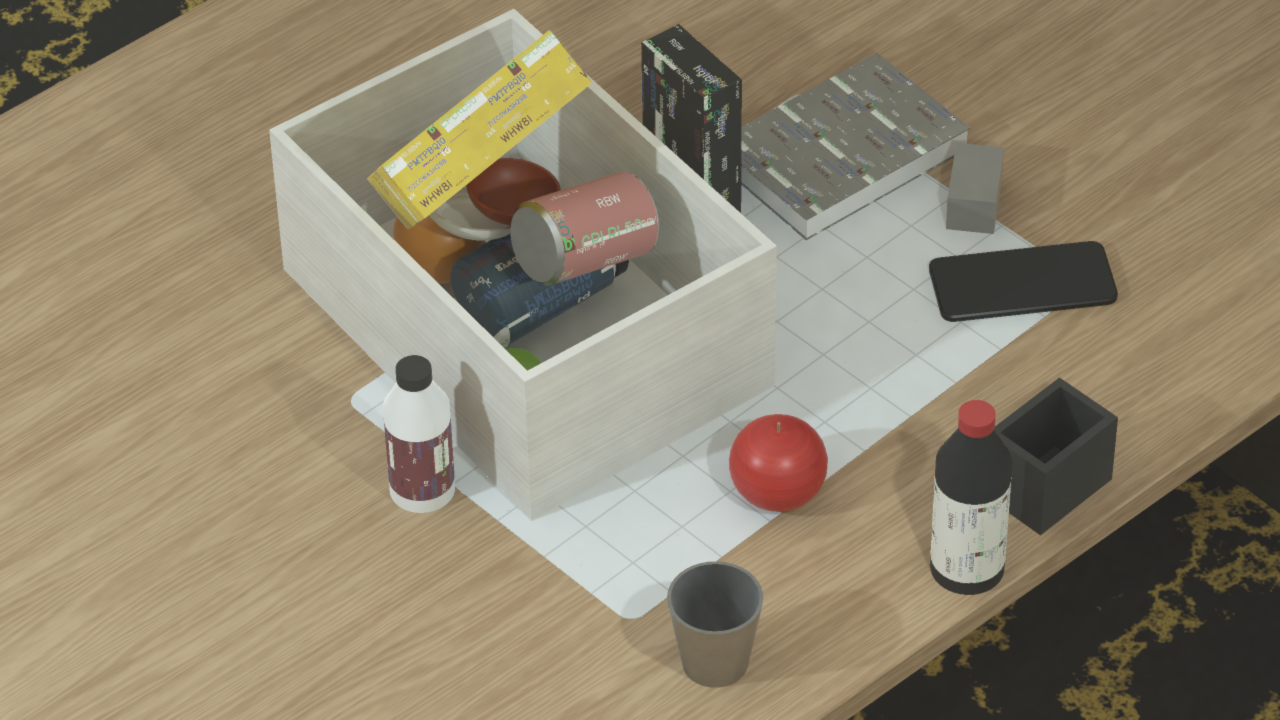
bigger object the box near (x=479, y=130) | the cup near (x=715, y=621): The box
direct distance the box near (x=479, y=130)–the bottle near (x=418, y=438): 0.26 m
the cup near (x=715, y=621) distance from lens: 3.47 m
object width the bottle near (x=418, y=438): 0.06 m
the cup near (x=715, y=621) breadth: 0.07 m
